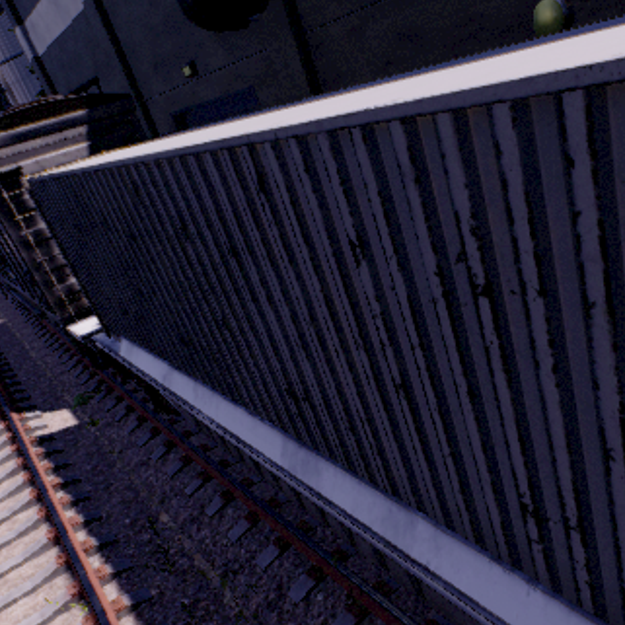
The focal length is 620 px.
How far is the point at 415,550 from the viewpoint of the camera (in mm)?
3791

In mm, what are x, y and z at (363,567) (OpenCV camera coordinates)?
(509, 2582, 5990)

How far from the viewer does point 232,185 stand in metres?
4.17

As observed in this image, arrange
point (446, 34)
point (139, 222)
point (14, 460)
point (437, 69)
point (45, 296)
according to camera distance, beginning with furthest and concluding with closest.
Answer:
point (45, 296) > point (14, 460) > point (446, 34) > point (139, 222) > point (437, 69)

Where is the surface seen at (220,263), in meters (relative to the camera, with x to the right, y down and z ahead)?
(-0.64, -0.32, 4.92)

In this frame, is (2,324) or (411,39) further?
(2,324)

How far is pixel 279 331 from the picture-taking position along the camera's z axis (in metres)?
4.54

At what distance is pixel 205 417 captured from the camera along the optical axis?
701 cm

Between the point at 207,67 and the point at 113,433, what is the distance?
814 cm

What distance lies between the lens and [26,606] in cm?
750

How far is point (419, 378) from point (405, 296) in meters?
0.51

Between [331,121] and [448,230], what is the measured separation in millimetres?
733

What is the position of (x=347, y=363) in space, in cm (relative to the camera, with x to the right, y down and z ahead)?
(23, 32, 382)

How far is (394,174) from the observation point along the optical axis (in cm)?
269

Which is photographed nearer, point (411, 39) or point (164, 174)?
point (164, 174)

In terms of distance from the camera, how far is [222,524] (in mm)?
7701

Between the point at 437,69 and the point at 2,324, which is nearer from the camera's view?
the point at 437,69

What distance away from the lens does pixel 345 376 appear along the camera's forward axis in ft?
12.9

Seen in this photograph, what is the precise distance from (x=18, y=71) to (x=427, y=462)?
3743 centimetres

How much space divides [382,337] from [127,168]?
135 inches

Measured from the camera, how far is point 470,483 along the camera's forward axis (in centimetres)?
323

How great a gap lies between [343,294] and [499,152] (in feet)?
4.96

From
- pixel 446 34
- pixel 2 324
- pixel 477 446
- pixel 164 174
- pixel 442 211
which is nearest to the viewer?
pixel 442 211
